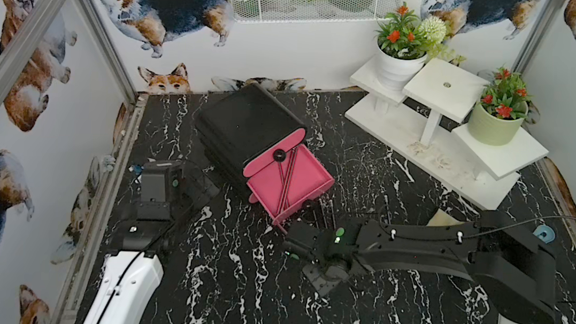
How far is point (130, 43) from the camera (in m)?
1.124
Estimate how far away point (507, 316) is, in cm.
49.8
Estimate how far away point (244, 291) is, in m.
0.860
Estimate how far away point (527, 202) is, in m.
1.000
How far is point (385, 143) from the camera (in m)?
1.116
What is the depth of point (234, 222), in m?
0.966
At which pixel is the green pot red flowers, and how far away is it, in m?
(497, 117), 0.835 m
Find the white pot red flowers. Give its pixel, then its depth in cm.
(404, 42), 92.1 cm
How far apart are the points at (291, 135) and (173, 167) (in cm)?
33.8
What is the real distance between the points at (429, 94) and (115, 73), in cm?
87.5
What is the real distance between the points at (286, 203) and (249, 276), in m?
0.176
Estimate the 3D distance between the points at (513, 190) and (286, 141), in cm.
59.6
